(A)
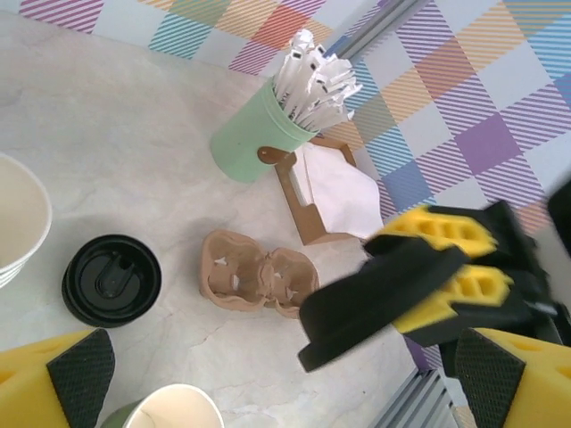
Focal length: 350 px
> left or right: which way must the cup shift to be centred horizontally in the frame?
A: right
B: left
A
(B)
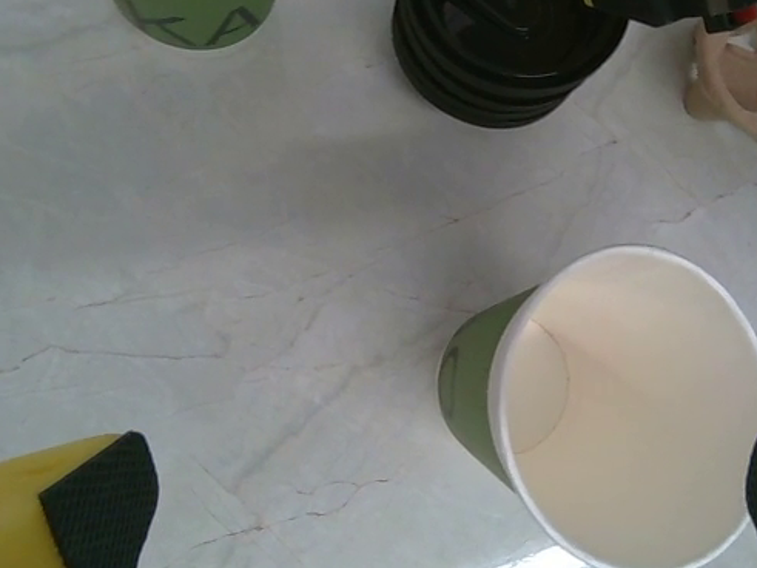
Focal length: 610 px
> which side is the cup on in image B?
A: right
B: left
A
